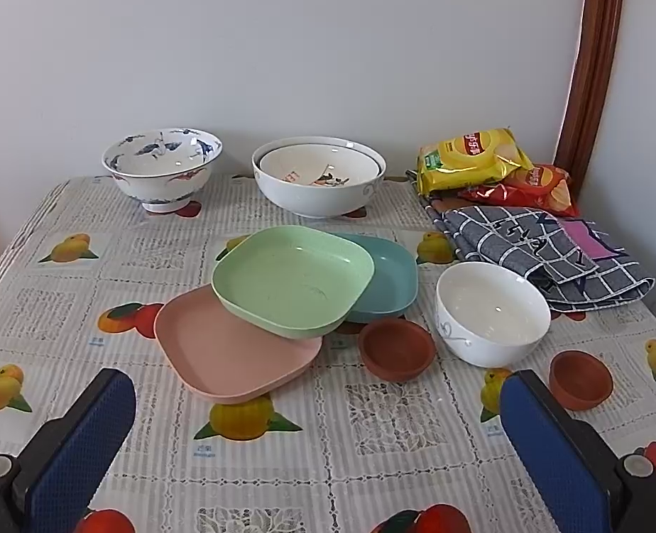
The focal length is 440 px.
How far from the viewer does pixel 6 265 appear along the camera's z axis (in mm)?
469

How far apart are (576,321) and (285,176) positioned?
0.47 meters

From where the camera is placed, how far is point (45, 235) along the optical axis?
52.9 cm

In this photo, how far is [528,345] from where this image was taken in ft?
1.20

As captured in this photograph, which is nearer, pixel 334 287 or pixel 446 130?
pixel 334 287

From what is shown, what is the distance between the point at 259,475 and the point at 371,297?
242 mm

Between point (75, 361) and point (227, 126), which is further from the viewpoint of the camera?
point (227, 126)

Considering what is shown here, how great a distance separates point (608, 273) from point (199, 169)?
572 mm

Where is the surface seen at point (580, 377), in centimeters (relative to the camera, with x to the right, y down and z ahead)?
(25.5, 11.5, 38.0)

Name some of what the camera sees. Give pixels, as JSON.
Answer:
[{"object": "large white bowl", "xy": [319, 176]}]

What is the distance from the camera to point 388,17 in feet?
2.04

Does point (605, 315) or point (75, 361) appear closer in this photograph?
point (75, 361)

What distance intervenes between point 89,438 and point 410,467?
0.29 metres

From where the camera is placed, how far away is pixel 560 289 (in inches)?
19.29

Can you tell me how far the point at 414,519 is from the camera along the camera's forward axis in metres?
0.28

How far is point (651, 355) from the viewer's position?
423mm

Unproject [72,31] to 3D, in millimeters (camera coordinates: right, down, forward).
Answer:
(-415, -378, 544)

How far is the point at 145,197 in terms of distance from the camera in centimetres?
55.5
